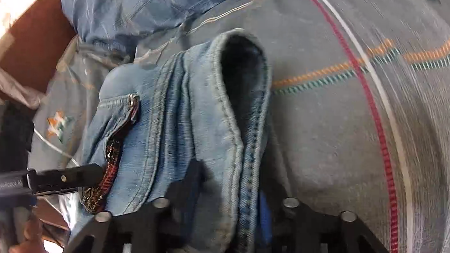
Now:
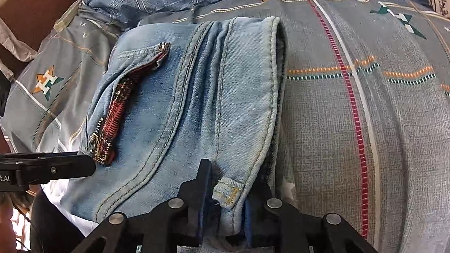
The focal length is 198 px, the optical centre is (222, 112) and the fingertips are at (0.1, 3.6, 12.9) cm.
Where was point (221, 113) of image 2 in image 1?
[195, 149]
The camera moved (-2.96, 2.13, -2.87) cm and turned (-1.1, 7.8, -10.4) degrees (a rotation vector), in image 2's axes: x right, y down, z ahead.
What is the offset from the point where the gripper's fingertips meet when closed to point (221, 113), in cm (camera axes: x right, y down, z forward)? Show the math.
In image 1: (195, 149)
Lens distortion: small
Without the rotation = (195, 149) rotated by (1.1, -7.8, 10.4) degrees = (161, 138)
Disparity in x = 161 - 221 = -60 px
Pixels from centre = 161 - 222 = -61 px
Depth = (focal length · move right - pixels from centre · move ahead) / disparity = (198 · (-2.96) - (-61) · (-2.87)) / (-60) = (-586.08 - 175.07) / (-60) = -761.15 / (-60) = 12.7 cm
Right of the camera = (x - centre x) · depth / focal length = (221 - 222) · 12.7 / 198 = -0.1 cm
Down from the camera = (y - centre y) · depth / focal length = (113 - 112) · 12.7 / 198 = 0.1 cm
Offset = (right, down, depth) - fingertips = (-0.1, 0.1, 12.7) - (0.1, 3.6, 12.9) = (-0.2, -3.5, -0.2) cm
Between the fingers? no
